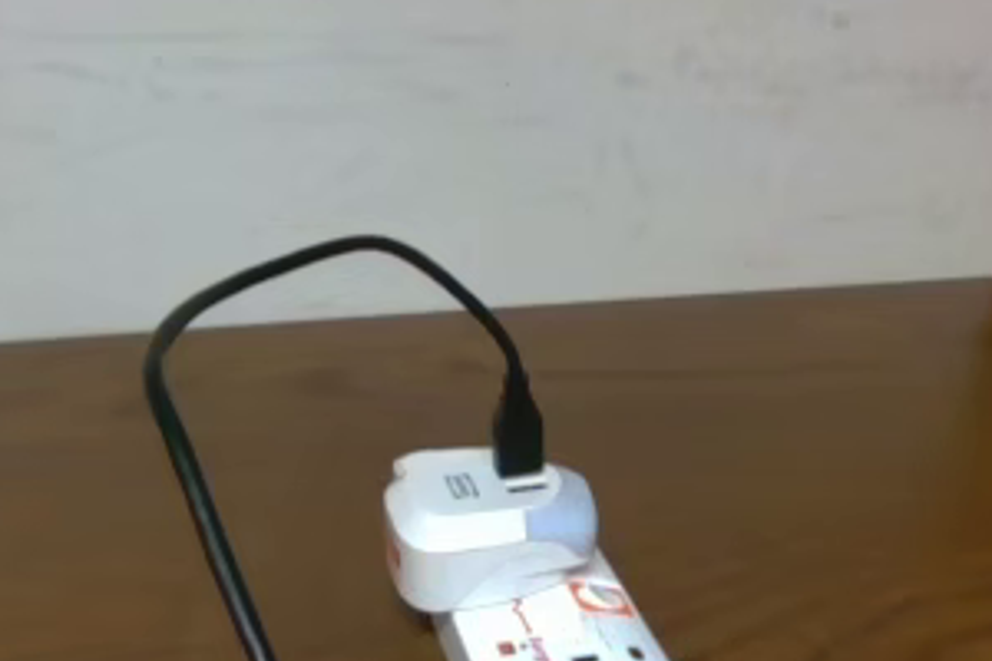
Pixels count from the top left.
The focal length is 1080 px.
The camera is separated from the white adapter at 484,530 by 349 mm.
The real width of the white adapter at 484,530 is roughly 68 mm.
